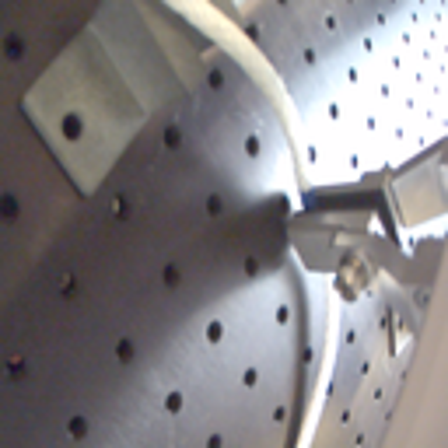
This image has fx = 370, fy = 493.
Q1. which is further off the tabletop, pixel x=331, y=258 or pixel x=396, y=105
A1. It's pixel x=331, y=258.

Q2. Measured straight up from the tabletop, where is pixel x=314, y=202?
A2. It's 2.1 centimeters up.

